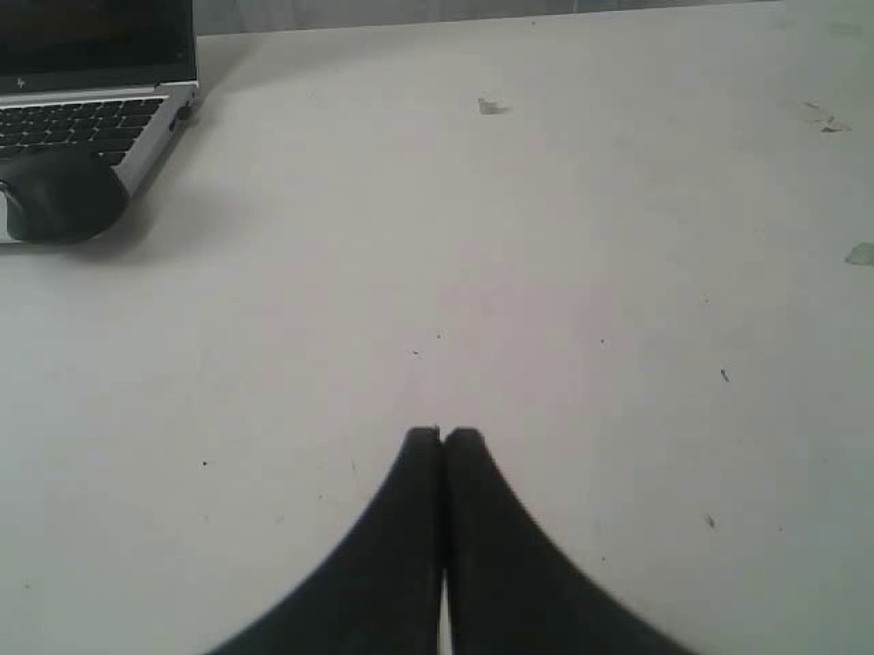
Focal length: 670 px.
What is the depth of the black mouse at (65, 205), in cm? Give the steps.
Physical span ≈ 5.2 cm
Endpoints: (61, 151), (68, 242)
Apparent span = √((68 - 61)² + (242 - 151)²) = 91 px
Depth = focal length × physical span / apparent span = 670 × 5.2 / 91 = 38.3 cm
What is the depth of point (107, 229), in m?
0.41
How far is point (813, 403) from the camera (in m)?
0.29
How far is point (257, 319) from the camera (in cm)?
35.5
